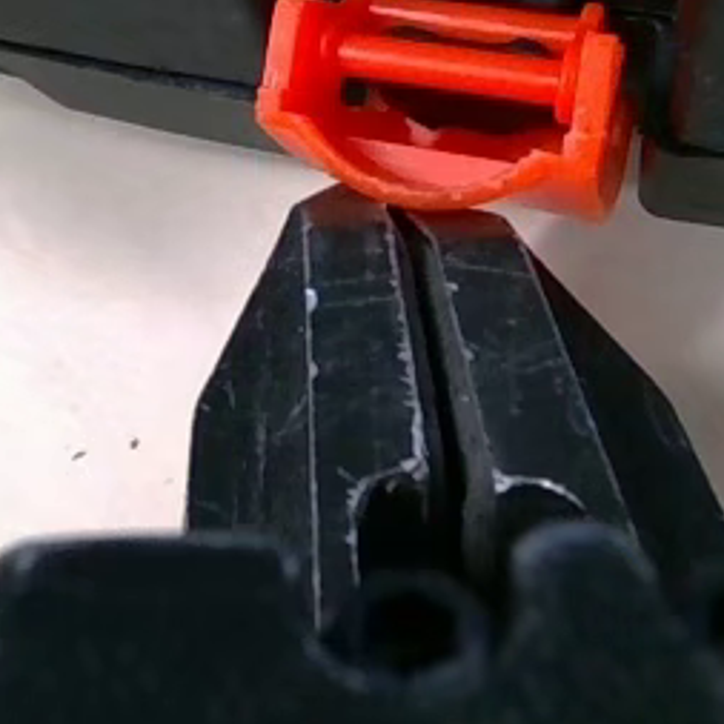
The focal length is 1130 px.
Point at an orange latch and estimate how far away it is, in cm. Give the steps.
Location: (450, 95)
Opposite edges: (432, 210), (458, 0)
Size in the image = sqrt((458 - 432)^2 + (210 - 0)^2) = 212 px
True size ≈ 1.8 cm
Depth = focal length * true size / size in the image = 1130 * 1.8 / 212 = 9.6 cm
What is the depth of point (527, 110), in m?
0.095
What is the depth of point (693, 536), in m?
0.065
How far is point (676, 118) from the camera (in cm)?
9.3
